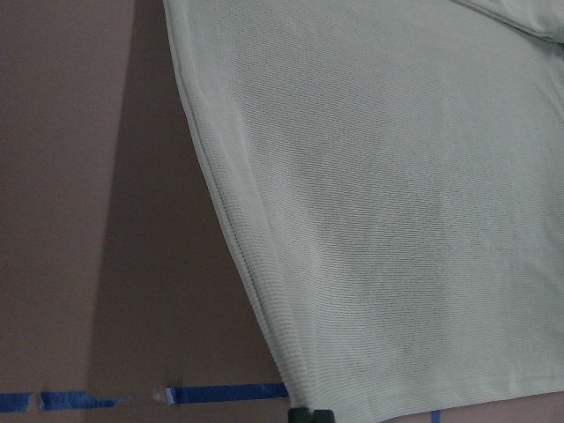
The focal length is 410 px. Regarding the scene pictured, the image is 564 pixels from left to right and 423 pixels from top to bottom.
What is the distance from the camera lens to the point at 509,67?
0.459m

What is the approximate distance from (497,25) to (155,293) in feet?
1.515

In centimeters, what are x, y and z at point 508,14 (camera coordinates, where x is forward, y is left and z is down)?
(46.3, -25.7, -22.7)

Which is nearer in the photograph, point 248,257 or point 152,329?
point 248,257

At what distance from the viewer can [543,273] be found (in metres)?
0.434

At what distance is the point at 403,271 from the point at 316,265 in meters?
0.085

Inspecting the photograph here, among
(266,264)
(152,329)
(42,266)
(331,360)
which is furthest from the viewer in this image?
(331,360)

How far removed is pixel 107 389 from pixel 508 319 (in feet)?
1.183

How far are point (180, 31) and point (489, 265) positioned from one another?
0.345 m

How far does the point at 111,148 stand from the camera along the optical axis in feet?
0.866

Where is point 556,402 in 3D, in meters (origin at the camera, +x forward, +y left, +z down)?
(0.409, -0.276, 0.190)

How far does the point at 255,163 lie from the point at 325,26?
0.477 feet

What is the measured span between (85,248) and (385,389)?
24.2 centimetres

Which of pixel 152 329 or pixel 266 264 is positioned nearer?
pixel 266 264

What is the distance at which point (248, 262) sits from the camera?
0.593ft

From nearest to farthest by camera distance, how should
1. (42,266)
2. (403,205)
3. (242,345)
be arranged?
(42,266)
(242,345)
(403,205)

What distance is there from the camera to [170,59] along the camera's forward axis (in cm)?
28.8

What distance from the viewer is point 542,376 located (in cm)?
40.7

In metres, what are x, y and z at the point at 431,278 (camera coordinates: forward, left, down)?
(0.363, -0.132, 0.057)

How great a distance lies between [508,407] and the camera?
380mm

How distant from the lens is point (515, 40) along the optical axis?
1.545 ft

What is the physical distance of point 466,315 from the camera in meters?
0.376

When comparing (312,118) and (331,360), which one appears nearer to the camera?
(331,360)
